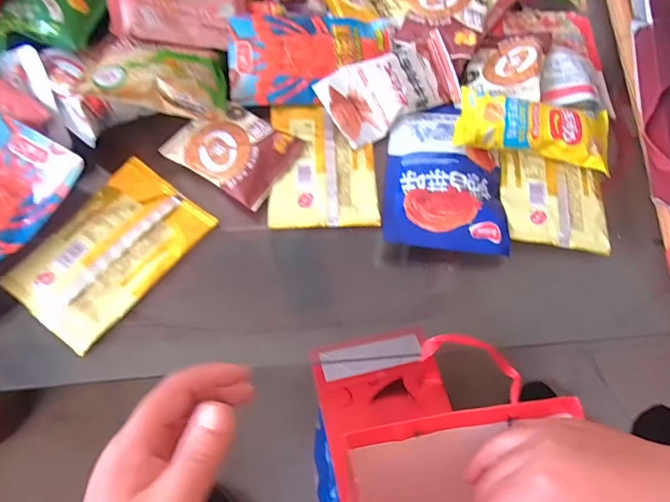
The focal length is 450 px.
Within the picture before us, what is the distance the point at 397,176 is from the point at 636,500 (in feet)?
1.022

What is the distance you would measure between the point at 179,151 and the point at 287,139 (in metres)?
0.102

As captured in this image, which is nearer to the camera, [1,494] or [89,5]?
[89,5]

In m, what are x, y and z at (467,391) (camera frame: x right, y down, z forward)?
(0.203, 0.215, 0.677)

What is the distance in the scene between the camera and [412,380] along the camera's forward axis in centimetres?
68.4

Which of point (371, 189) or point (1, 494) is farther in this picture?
point (1, 494)

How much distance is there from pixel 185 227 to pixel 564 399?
35.9 centimetres

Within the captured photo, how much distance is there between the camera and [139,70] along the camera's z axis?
42.6cm

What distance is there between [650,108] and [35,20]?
0.617m

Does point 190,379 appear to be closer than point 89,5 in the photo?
Yes

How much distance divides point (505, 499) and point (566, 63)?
436 mm

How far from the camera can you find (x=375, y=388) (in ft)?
2.237

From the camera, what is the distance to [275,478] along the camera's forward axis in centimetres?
77.3

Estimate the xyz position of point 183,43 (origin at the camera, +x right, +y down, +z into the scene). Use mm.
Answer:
(-148, -205, 463)

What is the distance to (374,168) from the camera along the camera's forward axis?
17.75 inches

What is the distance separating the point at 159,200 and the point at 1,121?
14.3 centimetres

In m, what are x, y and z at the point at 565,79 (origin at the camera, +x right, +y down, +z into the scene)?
(0.244, -0.182, 0.460)

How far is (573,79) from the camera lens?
0.459 meters

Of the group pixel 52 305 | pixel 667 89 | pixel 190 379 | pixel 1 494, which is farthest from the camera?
pixel 1 494

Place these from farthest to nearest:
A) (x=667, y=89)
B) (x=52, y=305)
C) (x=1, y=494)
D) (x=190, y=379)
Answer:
(x=1, y=494) → (x=667, y=89) → (x=52, y=305) → (x=190, y=379)

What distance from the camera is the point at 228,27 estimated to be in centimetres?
48.3

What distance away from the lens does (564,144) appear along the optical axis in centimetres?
43.0

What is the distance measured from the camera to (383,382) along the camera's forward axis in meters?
0.682
